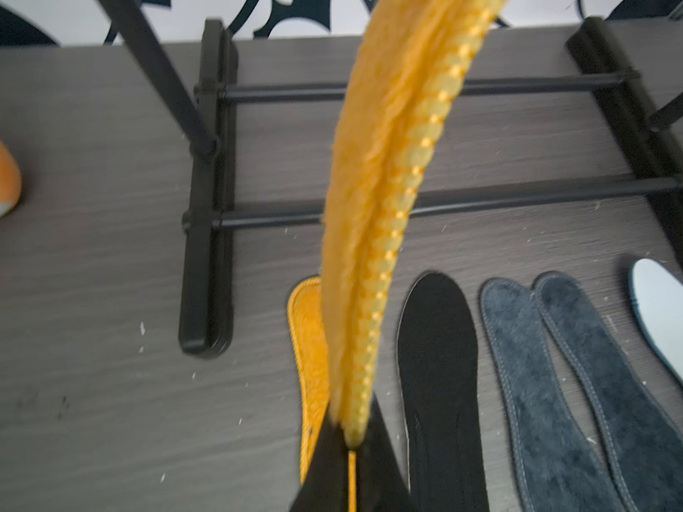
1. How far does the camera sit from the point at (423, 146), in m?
approximately 0.053 meters
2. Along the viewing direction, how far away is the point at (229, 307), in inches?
approximately 10.9 inches
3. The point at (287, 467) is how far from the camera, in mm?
approximately 245 millimeters
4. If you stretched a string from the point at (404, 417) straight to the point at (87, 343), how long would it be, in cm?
approximately 29.3 centimeters
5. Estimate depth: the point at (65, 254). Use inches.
approximately 11.4 inches
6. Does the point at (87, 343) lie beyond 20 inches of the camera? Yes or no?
no
